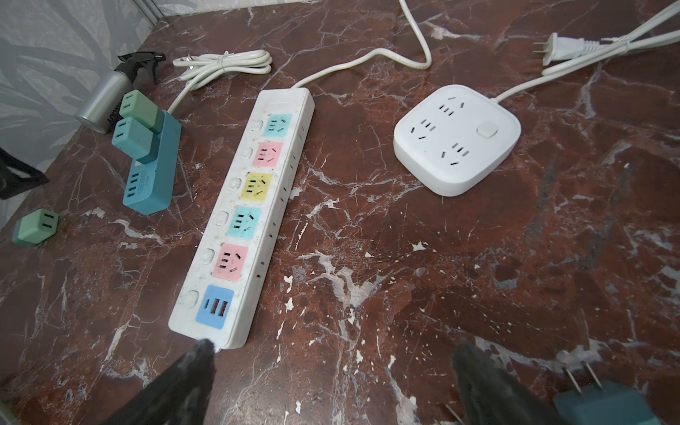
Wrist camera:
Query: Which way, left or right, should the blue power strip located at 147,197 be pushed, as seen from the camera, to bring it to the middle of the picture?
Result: right
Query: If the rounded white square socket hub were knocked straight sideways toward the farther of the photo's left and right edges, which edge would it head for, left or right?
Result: left
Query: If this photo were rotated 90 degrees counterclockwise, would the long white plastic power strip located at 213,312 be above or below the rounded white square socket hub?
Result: below
